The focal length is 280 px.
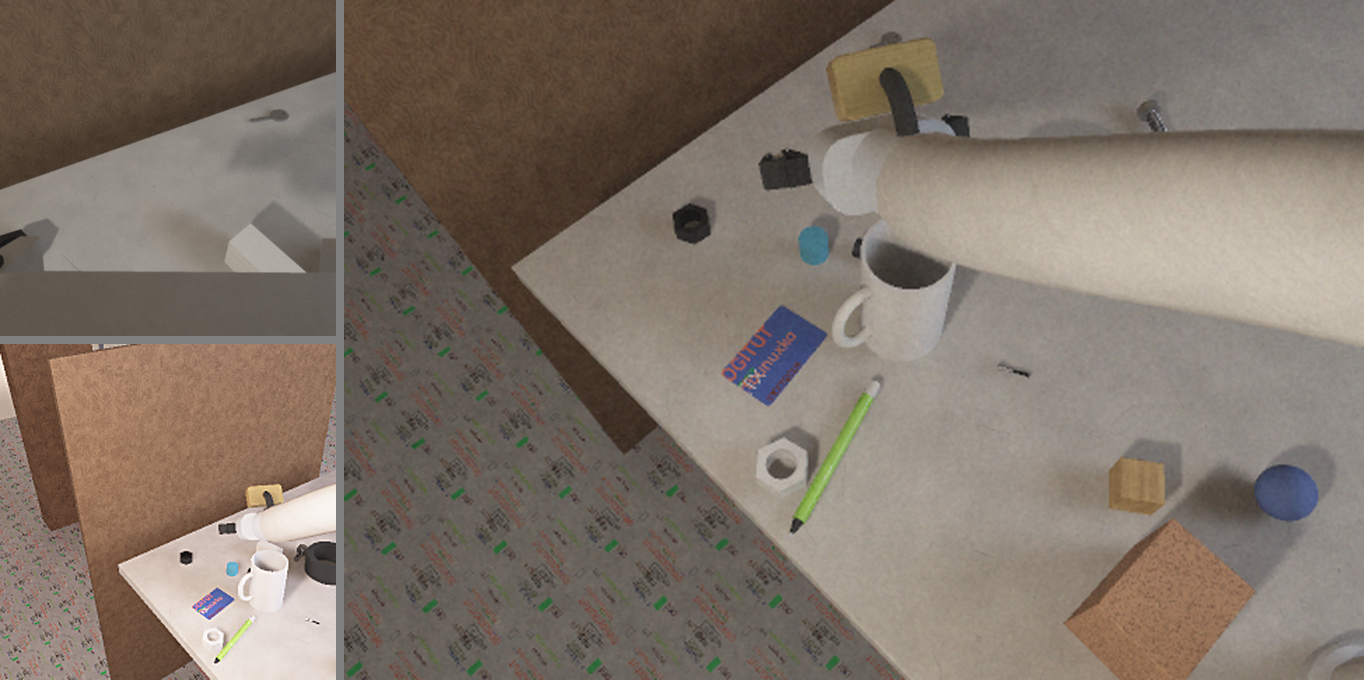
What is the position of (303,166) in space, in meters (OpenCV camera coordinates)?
(0.150, -0.002, 0.303)

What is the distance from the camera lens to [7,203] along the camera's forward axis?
0.956ft

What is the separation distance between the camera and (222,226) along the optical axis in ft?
0.85

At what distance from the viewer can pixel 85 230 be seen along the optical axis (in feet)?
0.87

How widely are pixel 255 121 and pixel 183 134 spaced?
0.308 feet

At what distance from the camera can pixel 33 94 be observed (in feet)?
1.52

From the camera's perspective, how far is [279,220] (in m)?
0.26

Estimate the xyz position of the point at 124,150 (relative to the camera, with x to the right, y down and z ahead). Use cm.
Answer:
(-5.1, -2.0, 33.4)

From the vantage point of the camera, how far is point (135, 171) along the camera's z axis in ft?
1.02

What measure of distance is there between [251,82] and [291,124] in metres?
0.35

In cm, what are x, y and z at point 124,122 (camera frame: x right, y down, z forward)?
(-8.9, -9.4, 57.9)

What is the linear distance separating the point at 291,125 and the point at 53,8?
360 mm

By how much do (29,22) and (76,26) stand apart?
0.06 meters

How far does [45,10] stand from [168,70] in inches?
8.87

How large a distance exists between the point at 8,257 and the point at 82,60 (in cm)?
42.9

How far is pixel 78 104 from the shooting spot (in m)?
0.51

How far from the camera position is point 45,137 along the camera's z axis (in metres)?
0.53

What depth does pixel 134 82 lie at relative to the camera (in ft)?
1.73
